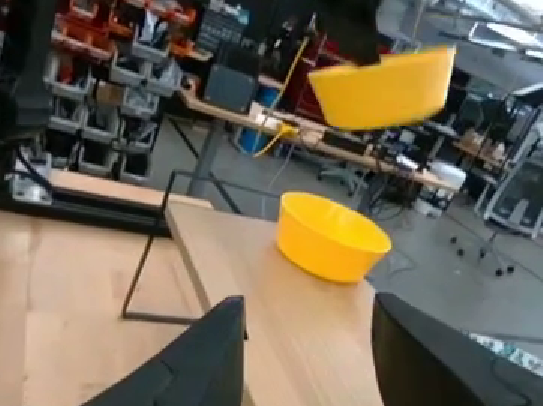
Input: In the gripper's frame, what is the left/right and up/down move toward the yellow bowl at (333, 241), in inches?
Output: right by 2.2 inches; down by 4.1 inches
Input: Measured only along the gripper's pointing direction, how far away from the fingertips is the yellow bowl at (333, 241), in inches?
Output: 11.9 inches
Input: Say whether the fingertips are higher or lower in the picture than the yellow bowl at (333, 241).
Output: lower
